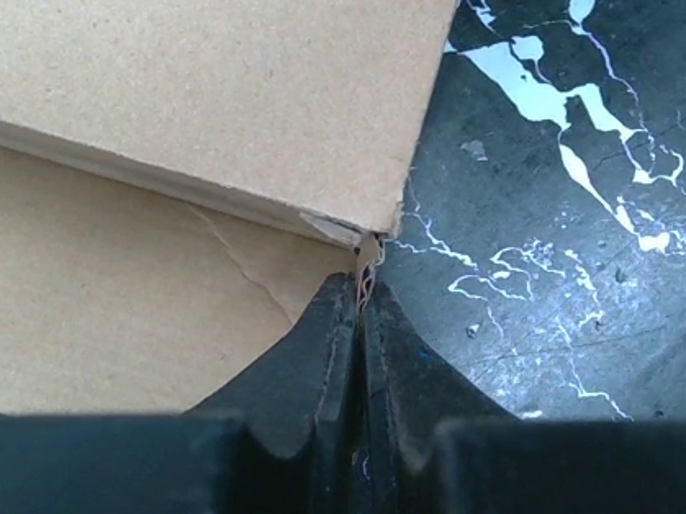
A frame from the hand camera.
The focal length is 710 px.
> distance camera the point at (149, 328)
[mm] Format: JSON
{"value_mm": 172}
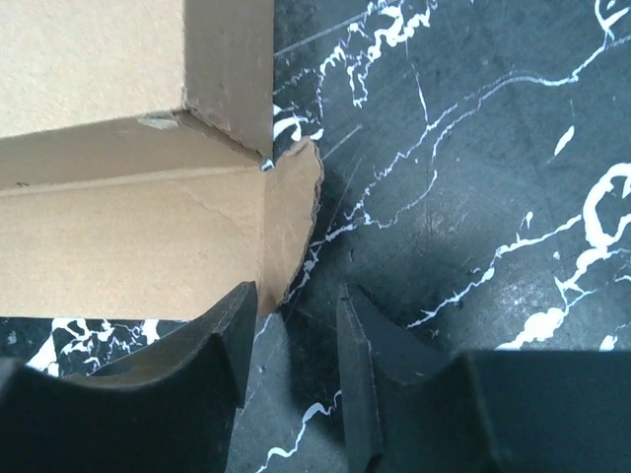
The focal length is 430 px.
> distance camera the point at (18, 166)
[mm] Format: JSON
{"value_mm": 166}
